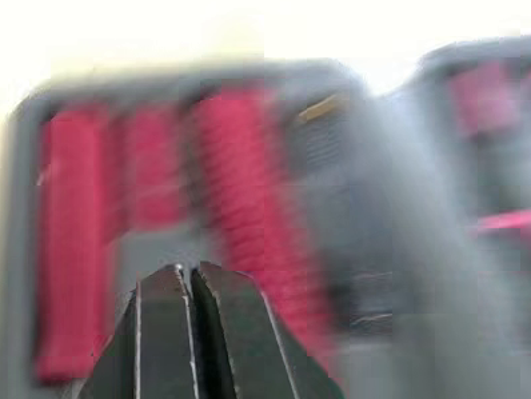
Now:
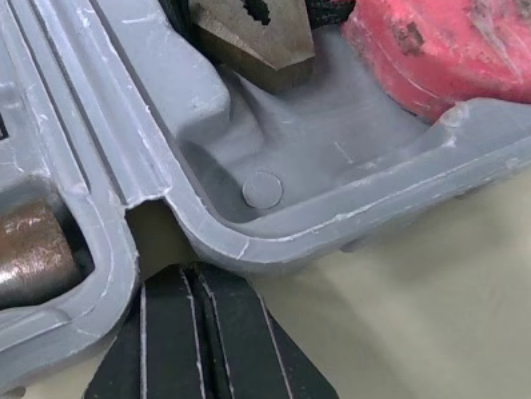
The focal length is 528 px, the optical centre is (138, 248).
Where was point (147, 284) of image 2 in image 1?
on the gripper
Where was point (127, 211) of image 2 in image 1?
out of view
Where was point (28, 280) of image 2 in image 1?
out of view
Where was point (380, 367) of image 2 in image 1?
out of view
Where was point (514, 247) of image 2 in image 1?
out of view
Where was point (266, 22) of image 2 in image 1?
out of view
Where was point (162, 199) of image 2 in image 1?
out of view
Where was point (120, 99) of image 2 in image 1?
out of view
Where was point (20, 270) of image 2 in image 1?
out of view
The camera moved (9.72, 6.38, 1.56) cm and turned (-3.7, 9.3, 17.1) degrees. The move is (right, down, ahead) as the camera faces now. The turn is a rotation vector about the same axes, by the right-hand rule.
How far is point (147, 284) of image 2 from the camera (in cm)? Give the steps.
Same point in image 1: it moves with the camera, so can't triangulate
Depth by eye: about 8.8 cm
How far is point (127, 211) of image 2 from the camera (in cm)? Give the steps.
Same point in image 1: out of view, so can't triangulate
Depth by eye: about 9.1 cm
